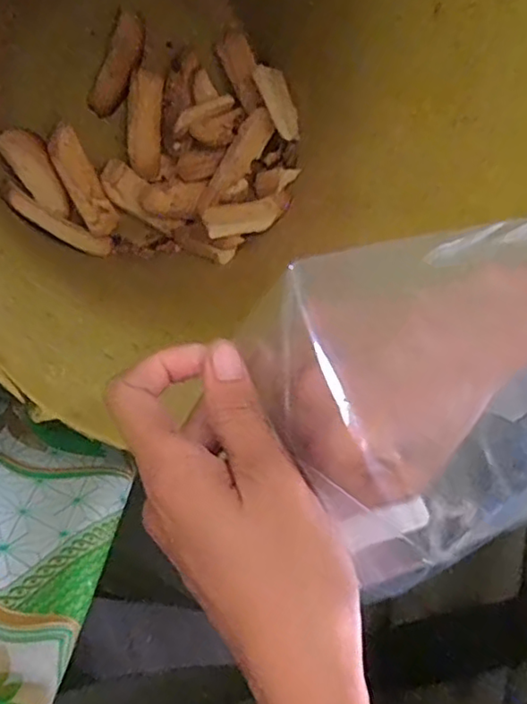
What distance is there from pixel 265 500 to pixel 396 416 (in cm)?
6.1

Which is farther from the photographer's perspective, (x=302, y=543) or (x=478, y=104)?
(x=478, y=104)

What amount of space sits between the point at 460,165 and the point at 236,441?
0.398 metres

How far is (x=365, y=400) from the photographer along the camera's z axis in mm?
224

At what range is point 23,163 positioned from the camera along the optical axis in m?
0.704

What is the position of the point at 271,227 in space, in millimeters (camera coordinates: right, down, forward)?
(9, -145, 708)

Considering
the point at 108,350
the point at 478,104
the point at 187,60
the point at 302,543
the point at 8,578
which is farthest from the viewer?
the point at 187,60

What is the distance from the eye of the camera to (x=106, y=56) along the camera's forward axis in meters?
0.709

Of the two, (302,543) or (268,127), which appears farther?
(268,127)

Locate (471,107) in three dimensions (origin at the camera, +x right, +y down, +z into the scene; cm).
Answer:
(16.8, -19.8, 49.9)

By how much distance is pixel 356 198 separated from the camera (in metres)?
0.628

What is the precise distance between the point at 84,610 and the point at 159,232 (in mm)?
605

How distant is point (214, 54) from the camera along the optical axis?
737 mm

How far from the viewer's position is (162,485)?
0.201 m

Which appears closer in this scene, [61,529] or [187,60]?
[61,529]

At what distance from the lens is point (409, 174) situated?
1.871 ft

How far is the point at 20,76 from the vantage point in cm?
67.5

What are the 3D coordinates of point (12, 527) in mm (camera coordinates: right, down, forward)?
(-113, 78, 270)

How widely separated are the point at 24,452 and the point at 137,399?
5.54 inches

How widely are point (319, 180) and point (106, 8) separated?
32.0 centimetres

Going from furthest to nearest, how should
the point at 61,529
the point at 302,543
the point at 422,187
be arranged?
the point at 422,187 → the point at 61,529 → the point at 302,543

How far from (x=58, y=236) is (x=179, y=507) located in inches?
23.54

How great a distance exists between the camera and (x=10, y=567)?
0.818 feet
